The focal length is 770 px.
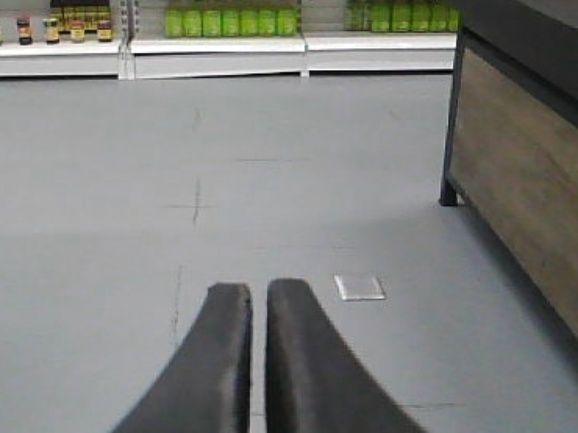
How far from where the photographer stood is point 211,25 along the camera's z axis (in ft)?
12.777

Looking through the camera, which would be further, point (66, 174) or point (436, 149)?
point (436, 149)

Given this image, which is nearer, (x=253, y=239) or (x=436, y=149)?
(x=253, y=239)

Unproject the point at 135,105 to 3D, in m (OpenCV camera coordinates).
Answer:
(-0.695, -0.499, 3.424)

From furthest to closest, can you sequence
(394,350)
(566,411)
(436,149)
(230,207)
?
(436,149)
(230,207)
(394,350)
(566,411)

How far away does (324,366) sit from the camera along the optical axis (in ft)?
0.304

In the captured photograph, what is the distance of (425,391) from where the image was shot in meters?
1.652

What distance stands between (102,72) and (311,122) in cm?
122.4

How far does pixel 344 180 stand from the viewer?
2678 millimetres

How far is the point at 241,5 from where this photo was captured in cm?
392.3

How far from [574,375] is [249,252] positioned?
893 millimetres

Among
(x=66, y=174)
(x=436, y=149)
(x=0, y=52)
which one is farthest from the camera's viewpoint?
(x=0, y=52)

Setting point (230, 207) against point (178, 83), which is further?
point (178, 83)

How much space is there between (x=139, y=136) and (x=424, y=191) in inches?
46.13

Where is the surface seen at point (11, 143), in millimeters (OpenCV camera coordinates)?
(-1088, -287, 2979)

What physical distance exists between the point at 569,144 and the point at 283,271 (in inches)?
32.85

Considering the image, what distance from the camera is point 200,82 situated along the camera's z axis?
12.442 feet

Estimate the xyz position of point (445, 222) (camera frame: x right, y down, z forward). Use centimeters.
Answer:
(47.3, 1.7, 237.9)

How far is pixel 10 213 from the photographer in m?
2.397

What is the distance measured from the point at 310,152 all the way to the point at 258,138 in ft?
0.831

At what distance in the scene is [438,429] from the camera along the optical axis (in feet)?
5.085

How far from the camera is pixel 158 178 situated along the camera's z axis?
8.774 ft

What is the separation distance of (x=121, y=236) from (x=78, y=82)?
1.776m
